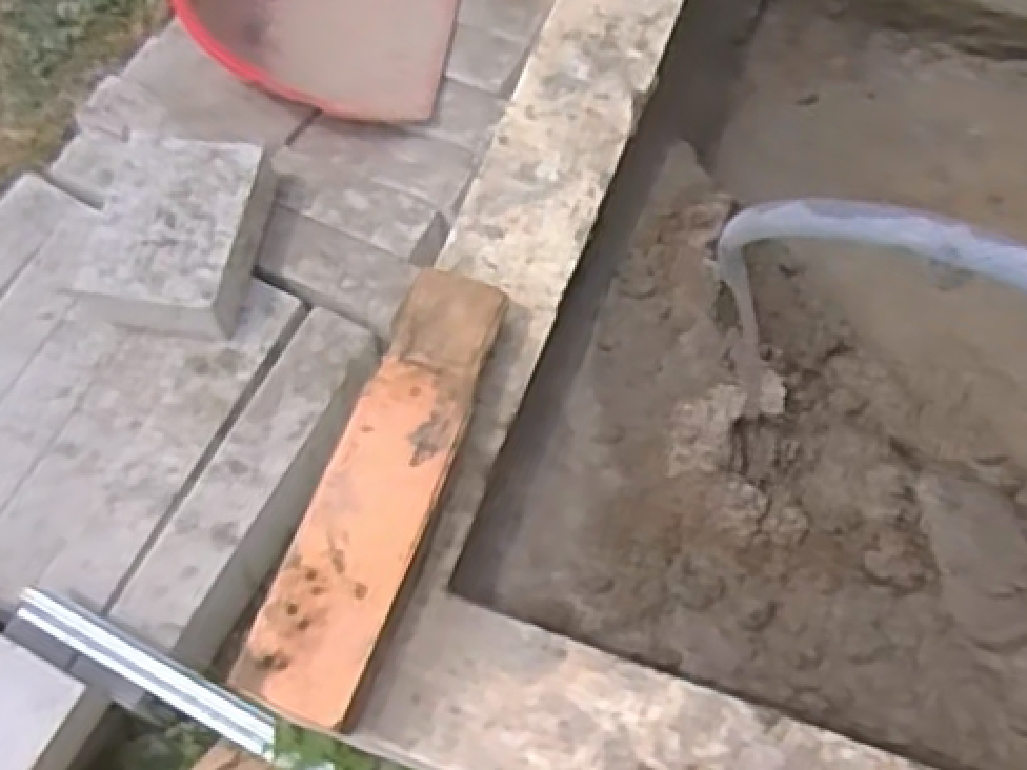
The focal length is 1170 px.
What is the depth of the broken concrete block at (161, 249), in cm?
163.7
